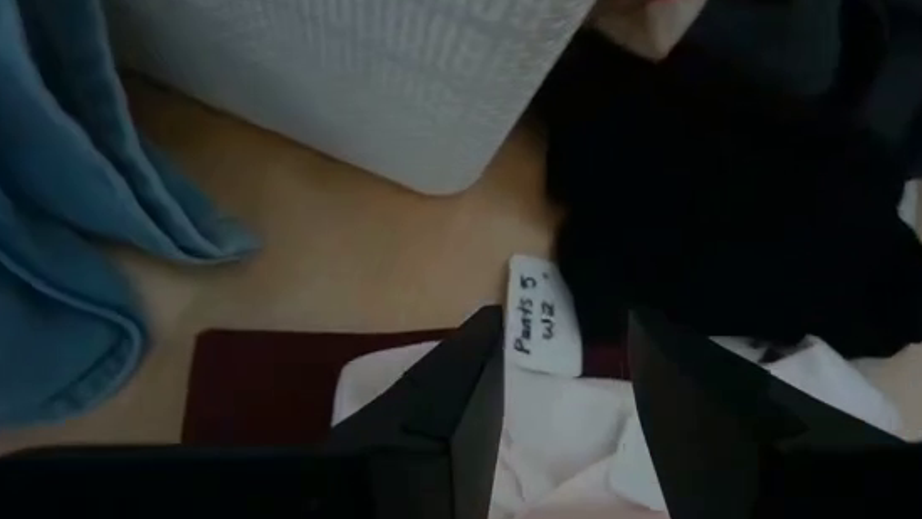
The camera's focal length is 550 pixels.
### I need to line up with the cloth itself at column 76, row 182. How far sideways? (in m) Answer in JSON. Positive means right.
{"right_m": -0.14}

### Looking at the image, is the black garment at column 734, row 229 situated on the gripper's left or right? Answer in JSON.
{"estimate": "right"}

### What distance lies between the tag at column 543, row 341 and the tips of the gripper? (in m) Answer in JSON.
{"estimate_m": 0.12}

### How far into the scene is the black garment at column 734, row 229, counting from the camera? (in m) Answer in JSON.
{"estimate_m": 0.23}

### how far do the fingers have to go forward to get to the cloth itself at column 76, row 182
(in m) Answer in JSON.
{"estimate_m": 0.06}

